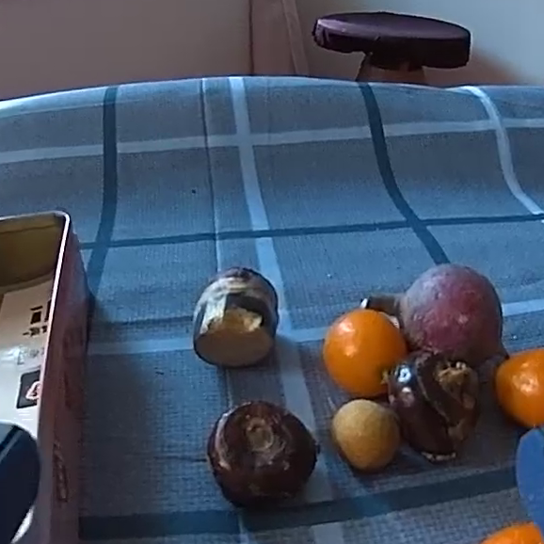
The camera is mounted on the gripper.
Input: Does the small yellow fruit at (368, 438) measure wider than 0.014 metres? True or false?
Output: True
Input: Horizontally speaking, does the small yellow fruit at (368, 438) need to move left or right to be in the middle of the image?
Output: Left
